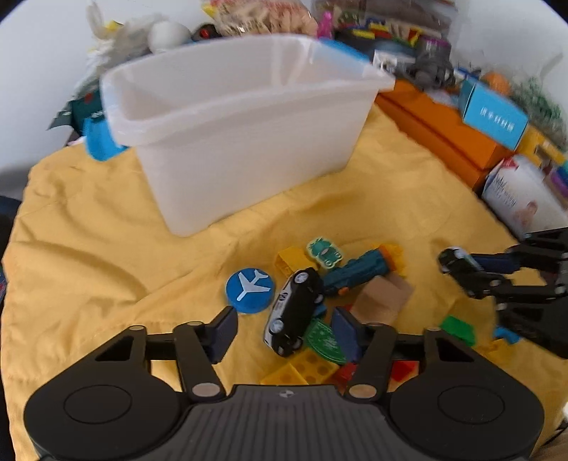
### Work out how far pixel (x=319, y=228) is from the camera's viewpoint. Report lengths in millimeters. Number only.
258

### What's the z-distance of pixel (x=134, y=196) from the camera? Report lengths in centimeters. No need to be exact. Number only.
27

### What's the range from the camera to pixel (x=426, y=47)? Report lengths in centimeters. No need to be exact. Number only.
36

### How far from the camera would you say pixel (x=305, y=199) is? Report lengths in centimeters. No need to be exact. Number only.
28

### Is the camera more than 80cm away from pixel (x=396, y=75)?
No.

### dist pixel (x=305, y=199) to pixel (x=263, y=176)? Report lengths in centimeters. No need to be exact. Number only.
5

